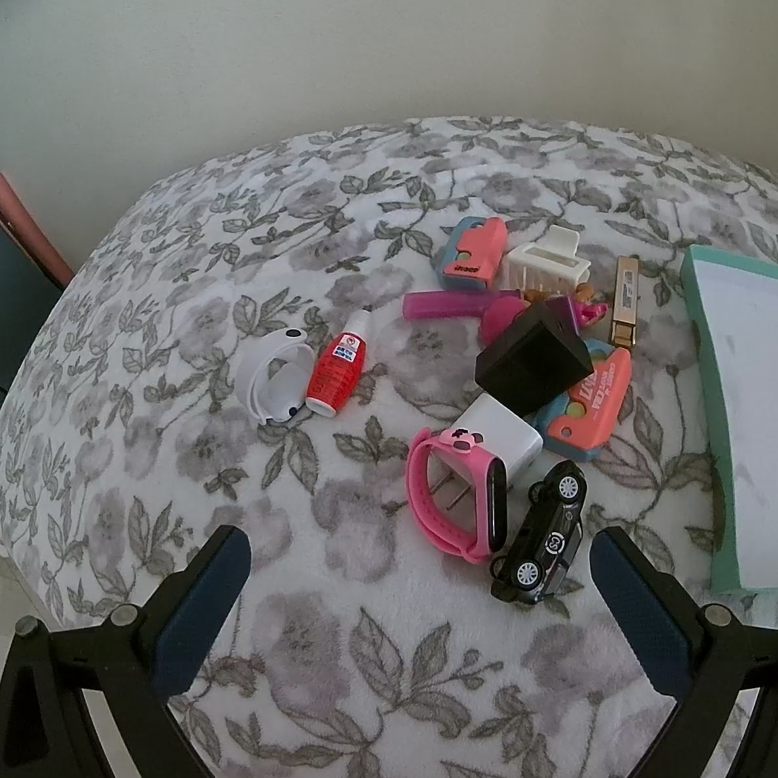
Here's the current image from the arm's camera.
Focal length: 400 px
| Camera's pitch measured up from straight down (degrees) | 34 |
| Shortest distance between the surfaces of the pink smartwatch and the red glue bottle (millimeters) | 62 |
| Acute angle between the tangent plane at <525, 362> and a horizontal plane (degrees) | 67 |
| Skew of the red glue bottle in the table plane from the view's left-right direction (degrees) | 73 |
